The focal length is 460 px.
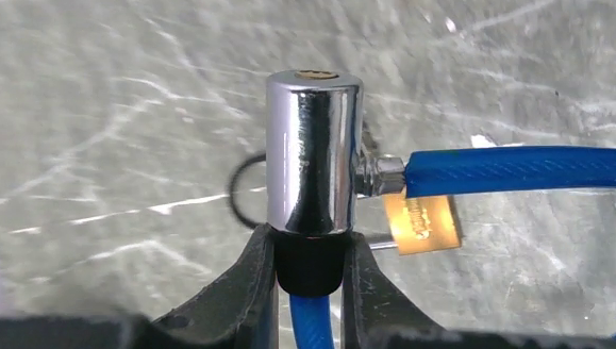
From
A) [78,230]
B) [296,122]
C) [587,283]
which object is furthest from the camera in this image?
[78,230]

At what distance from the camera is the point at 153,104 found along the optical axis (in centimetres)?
41.4

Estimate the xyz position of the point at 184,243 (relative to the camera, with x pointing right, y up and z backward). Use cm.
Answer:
(-11.4, -6.4, -43.4)

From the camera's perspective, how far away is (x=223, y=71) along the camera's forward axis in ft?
1.233

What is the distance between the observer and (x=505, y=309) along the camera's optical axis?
316mm

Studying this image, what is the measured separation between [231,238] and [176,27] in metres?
0.183

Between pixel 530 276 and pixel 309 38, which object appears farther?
pixel 309 38

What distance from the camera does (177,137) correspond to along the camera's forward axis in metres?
0.411

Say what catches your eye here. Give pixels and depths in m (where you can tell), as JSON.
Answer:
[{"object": "chrome cylinder", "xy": [314, 151], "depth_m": 0.112}, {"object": "blue cable lock", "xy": [569, 167]}]

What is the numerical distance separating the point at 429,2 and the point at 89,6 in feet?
0.990

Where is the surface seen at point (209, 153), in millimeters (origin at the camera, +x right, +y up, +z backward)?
(-84, 18, -400)

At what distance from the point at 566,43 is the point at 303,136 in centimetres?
23.2

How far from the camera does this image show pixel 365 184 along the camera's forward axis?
0.122m

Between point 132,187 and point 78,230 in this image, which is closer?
point 132,187

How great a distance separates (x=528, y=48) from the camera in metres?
0.277

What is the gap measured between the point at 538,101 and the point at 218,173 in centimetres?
25.5

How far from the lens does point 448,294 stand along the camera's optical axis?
0.332 metres

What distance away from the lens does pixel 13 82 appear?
487mm
